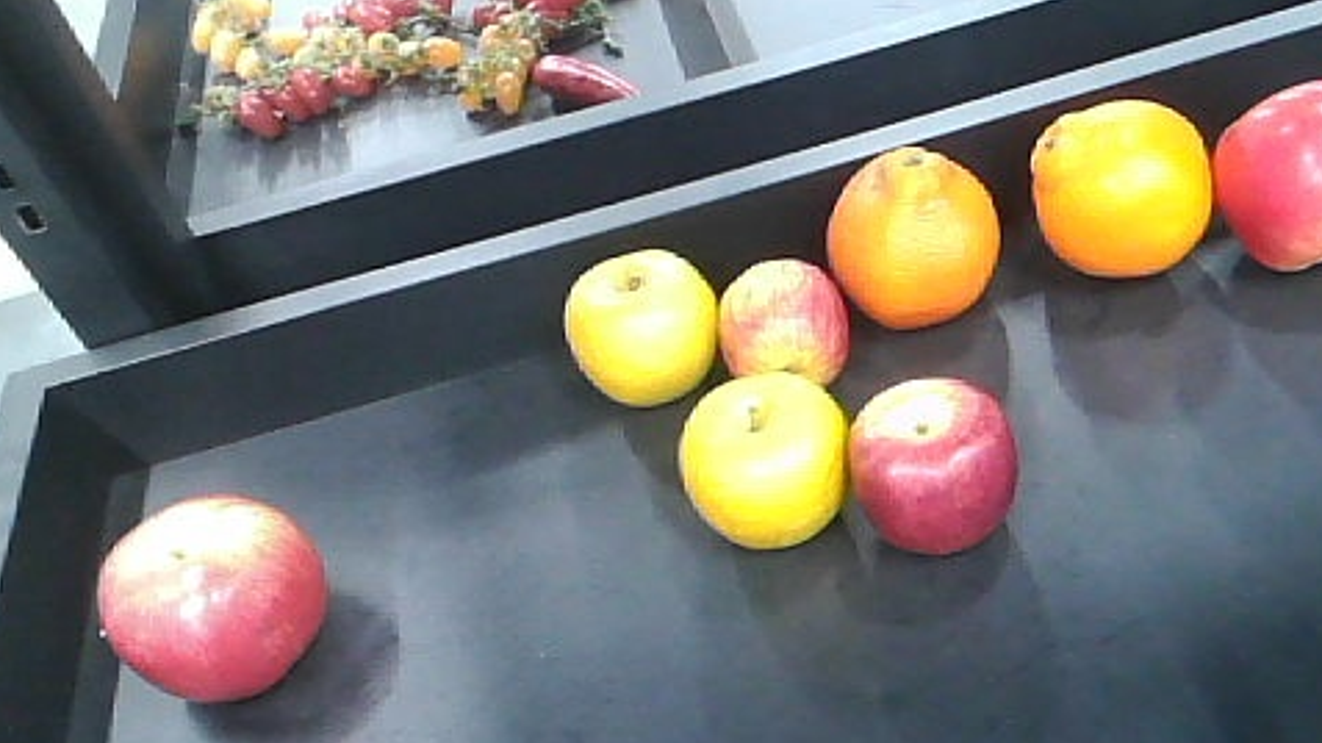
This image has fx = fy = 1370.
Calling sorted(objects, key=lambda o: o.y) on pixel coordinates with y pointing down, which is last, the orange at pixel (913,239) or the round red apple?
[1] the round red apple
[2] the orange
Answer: 1
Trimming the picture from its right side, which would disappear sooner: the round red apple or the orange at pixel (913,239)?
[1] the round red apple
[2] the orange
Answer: 2
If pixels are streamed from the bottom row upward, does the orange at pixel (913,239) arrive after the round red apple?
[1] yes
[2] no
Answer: 1
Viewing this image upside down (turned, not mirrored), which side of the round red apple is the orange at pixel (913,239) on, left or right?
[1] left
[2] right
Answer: 1
